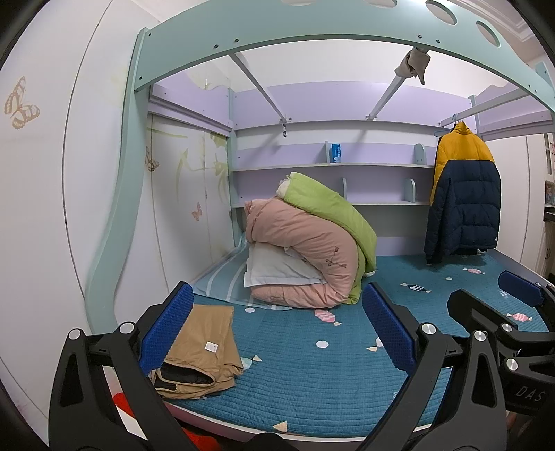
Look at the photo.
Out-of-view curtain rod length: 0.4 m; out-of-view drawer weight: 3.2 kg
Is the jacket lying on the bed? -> No, the jacket is hanging up at the right.
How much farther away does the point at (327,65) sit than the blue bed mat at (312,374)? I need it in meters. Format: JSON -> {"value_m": 0.619}
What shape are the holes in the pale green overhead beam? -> Round or oval
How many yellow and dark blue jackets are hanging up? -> There is one yellow and dark blue jacket hanging up.
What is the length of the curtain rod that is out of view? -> The curtain rod is 0.4 m long.
